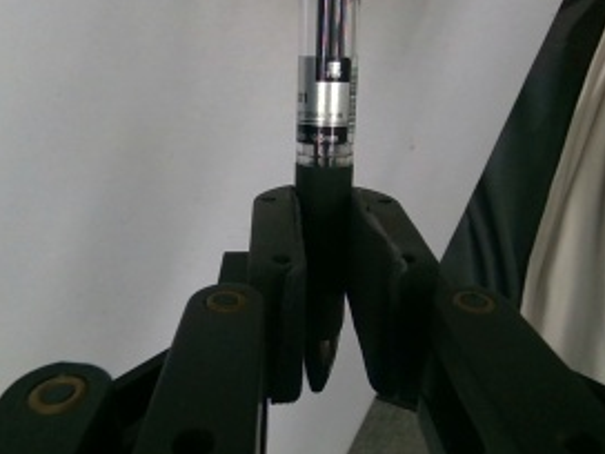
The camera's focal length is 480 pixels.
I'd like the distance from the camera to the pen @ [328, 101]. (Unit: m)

0.098 m or so.

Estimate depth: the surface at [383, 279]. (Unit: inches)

About 3.3 in from the camera.

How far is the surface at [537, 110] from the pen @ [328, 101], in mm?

I'd say 233 mm.

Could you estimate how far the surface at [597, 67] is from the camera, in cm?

Roughly 27.2 cm from the viewpoint.

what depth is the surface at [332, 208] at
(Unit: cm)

The surface at [332, 208] sits about 10.4 cm away.

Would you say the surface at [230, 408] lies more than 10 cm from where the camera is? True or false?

false

